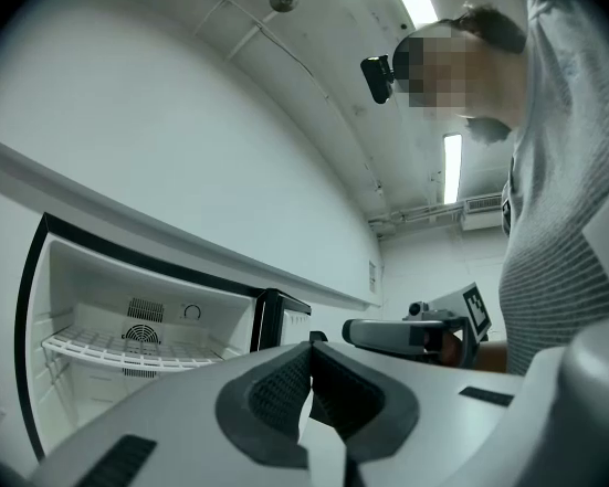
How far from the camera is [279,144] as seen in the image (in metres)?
1.420

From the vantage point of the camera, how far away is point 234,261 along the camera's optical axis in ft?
3.312

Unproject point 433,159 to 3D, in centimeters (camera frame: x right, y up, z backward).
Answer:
(188.2, 128.5, -198.6)

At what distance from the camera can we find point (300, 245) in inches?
54.82

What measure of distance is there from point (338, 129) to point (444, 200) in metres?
1.782

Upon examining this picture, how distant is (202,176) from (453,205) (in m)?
3.721

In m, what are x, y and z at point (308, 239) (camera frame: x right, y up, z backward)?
(0.040, 0.041, -1.514)

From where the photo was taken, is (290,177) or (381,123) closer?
(290,177)

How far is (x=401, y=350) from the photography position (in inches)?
5.53

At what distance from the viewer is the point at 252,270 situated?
109.8 centimetres

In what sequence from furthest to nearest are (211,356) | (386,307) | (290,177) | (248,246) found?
(386,307)
(290,177)
(248,246)
(211,356)

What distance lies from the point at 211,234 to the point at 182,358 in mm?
675

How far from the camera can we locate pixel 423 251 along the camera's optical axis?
307.9 centimetres

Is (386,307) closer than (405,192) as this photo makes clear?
No

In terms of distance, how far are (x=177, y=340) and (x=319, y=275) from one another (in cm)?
130.9

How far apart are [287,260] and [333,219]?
968 millimetres

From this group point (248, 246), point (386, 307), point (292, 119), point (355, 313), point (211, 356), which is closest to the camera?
point (211, 356)

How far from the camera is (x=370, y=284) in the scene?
9.066 ft

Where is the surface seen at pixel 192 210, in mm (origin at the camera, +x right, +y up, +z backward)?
(-567, 178, -766)

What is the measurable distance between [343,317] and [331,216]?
4.208 ft

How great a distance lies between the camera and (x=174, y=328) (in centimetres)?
34.3

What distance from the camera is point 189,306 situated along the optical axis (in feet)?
1.287
